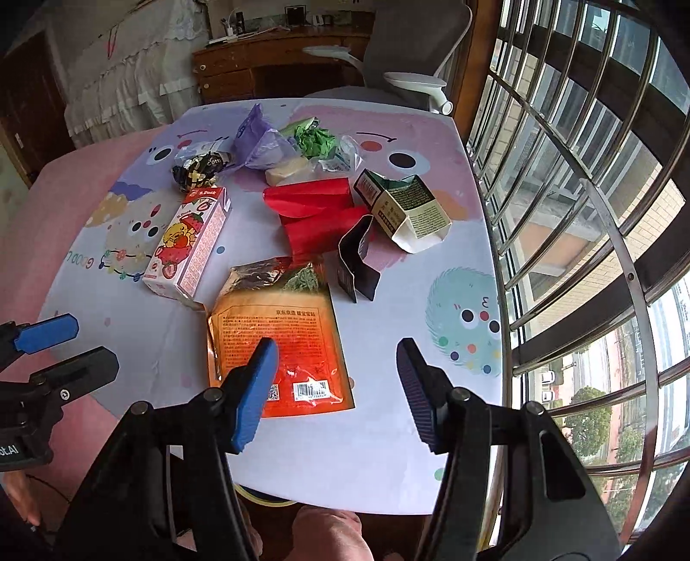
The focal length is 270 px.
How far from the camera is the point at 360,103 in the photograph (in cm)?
49.6

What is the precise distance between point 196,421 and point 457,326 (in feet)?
0.778

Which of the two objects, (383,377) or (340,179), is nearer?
(383,377)

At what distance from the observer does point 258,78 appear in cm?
112.6

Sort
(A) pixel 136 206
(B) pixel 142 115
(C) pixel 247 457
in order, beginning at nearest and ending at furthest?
(C) pixel 247 457
(A) pixel 136 206
(B) pixel 142 115

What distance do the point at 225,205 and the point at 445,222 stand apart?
0.257 m

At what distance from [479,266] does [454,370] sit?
0.125m

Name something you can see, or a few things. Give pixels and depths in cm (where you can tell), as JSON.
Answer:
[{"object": "orange foil pouch", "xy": [280, 337]}, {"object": "torn green-and-white box", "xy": [406, 207], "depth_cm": 25.9}, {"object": "small dark box", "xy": [358, 263], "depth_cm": 22.6}, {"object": "barred window", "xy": [582, 173]}, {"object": "cartoon-print cloth", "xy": [388, 446], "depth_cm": 18.2}, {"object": "strawberry drink carton", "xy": [188, 244], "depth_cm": 24.0}]

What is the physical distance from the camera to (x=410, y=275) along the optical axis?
0.267 metres

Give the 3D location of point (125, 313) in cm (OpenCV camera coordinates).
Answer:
(-25.6, 4.9, 24.0)

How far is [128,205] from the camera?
0.340 meters

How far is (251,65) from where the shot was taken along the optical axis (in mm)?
1032

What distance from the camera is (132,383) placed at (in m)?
0.199

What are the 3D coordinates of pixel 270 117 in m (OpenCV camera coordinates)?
(-0.138, -0.315, 0.462)

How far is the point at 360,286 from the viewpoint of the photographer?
24.8 centimetres

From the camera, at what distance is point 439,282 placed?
0.263 metres

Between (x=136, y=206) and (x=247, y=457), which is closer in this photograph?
(x=247, y=457)

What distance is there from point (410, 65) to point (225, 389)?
1101mm
